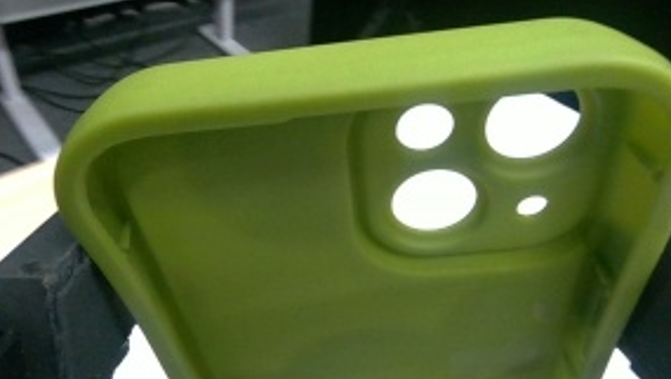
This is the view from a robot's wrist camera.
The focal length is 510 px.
The depth at point (90, 335) is 7.1 cm.
The depth at point (302, 182) is 7.1 cm.
The depth at point (27, 29) is 174.5 cm.
The depth at point (429, 295) is 8.4 cm.
The depth at point (406, 151) is 7.2 cm.
